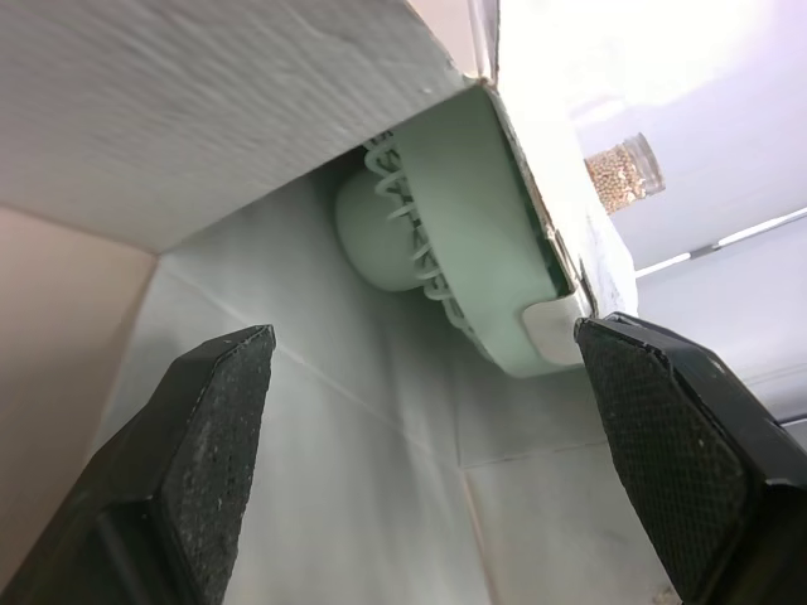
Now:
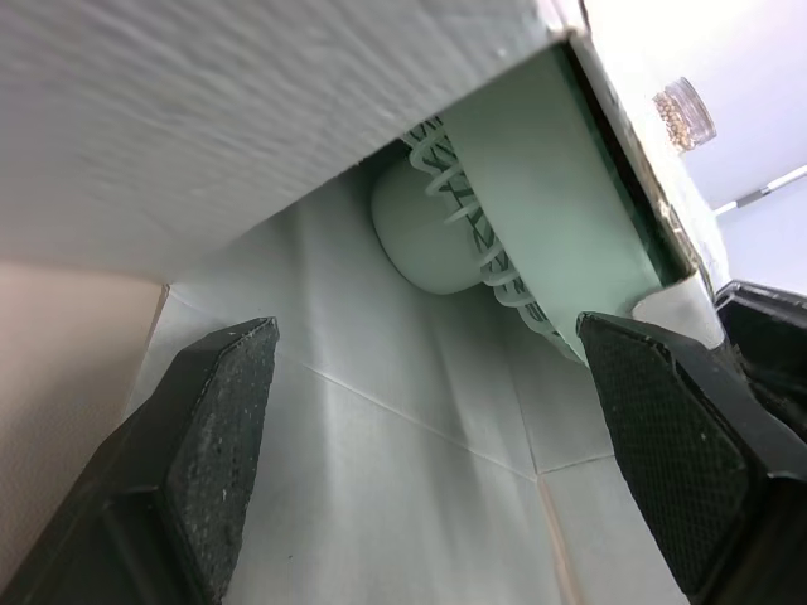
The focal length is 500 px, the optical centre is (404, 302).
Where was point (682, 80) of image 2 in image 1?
[640, 135]
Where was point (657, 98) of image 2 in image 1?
[616, 149]
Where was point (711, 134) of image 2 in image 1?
[660, 187]
